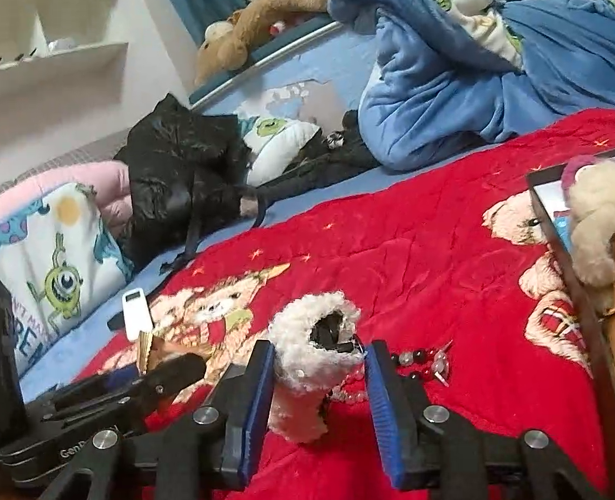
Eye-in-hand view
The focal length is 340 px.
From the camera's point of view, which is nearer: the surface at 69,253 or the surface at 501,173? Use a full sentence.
Comparing how far the surface at 69,253 and the surface at 501,173 are from the camera, the nearer is the surface at 501,173.
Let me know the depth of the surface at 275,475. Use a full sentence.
From the viewpoint of this photo, the surface at 275,475 is 17.2 centimeters away.
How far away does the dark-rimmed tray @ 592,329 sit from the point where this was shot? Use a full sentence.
From where the picture was taken, the dark-rimmed tray @ 592,329 is about 12.1 centimeters away.
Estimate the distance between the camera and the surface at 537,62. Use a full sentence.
The distance from the camera to the surface at 537,62 comes out to 50.4 centimeters.
